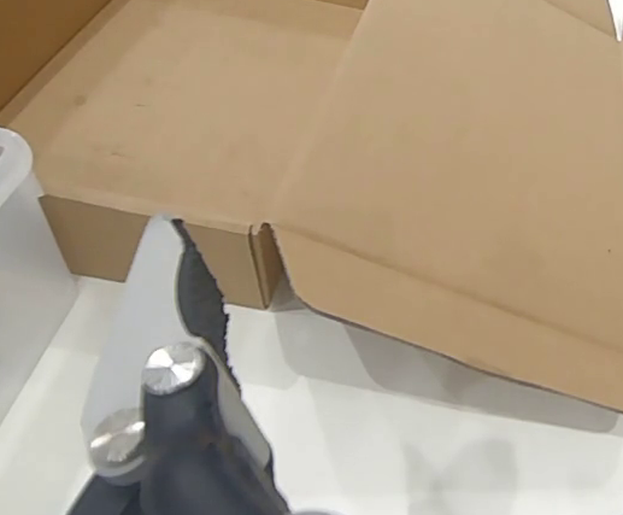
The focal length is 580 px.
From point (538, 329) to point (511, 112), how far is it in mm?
146

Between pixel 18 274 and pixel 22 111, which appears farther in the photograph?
pixel 22 111

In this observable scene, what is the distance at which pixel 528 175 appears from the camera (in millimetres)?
320

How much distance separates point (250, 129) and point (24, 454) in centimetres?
20.7

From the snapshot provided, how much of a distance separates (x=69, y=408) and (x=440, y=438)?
0.165 metres

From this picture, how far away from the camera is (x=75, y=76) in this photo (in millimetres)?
426

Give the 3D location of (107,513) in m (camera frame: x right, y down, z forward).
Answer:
(-0.025, 0.033, 0.088)

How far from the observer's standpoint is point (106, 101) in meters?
0.411

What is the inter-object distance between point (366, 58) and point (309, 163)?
0.089 meters

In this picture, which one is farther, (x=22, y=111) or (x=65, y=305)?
(x=22, y=111)

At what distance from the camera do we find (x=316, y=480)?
0.271 meters

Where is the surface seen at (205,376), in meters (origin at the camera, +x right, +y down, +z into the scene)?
(-0.014, 0.017, 0.093)

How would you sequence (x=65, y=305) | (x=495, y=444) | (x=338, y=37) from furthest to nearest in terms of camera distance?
(x=338, y=37) → (x=65, y=305) → (x=495, y=444)

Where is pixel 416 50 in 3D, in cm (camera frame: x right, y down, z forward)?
(6.2, -12.8, 34.5)

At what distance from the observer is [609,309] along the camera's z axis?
0.944ft

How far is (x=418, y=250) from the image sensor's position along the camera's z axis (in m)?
0.276

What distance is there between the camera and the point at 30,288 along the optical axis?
0.288m

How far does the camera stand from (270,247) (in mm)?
284

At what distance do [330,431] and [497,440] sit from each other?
0.077m

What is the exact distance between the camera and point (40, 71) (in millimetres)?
430

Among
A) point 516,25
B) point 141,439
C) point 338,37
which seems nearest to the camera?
point 141,439

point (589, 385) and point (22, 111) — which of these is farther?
point (22, 111)

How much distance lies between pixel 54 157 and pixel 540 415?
31.2 cm
